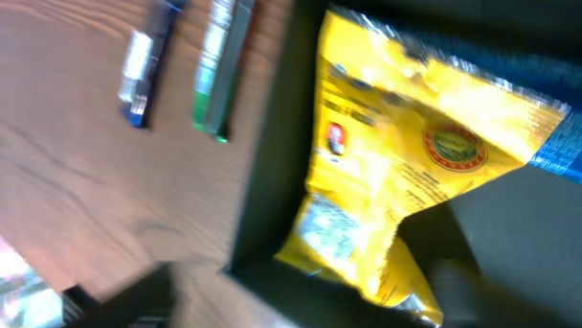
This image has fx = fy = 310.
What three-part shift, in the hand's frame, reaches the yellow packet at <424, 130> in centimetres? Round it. 6 cm to the right, 3 cm up and 7 cm forward
